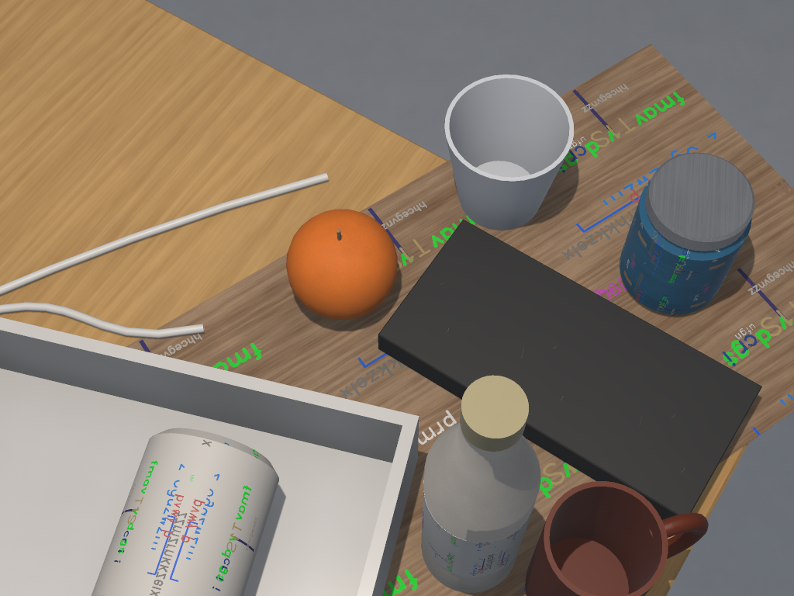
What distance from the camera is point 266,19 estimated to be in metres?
2.04

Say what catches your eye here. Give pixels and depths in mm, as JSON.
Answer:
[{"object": "jar", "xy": [686, 233], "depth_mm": 702}, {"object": "bottle", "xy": [480, 488], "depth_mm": 560}]

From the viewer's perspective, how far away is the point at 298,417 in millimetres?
708

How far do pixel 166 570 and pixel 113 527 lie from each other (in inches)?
4.23

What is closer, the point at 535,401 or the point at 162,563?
the point at 162,563

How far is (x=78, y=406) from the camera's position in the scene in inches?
29.91

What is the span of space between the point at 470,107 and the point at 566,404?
21.2cm

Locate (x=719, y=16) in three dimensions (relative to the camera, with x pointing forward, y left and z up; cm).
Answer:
(203.3, -56.5, 49.3)

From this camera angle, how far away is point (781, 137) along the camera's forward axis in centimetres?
191.7

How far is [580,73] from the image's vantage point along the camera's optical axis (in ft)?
6.49

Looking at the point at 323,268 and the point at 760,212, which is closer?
the point at 323,268

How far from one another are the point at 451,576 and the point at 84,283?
1.076 ft

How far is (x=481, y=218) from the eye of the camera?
2.657 feet

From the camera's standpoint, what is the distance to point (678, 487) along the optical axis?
710mm

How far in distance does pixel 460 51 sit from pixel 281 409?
1400 millimetres

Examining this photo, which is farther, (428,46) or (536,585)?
(428,46)

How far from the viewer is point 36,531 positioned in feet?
2.37

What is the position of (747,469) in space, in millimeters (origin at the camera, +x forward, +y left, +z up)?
(1658, -502, -246)
